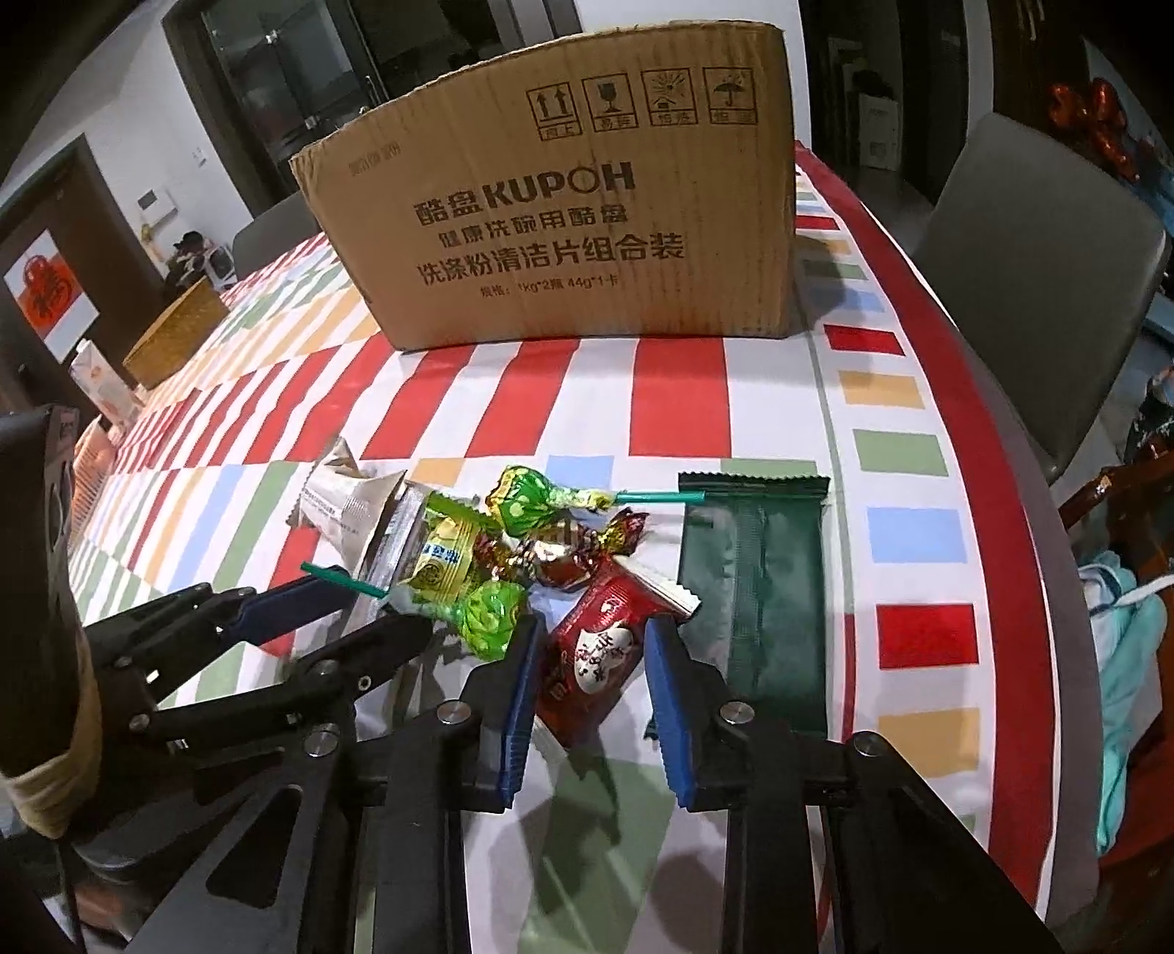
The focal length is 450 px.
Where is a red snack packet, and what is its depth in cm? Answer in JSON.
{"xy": [596, 647], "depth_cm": 11.9}
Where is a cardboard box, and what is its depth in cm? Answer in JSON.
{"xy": [601, 183], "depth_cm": 14.4}
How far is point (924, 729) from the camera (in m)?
0.099
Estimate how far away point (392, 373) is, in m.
0.253
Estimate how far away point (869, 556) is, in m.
0.133
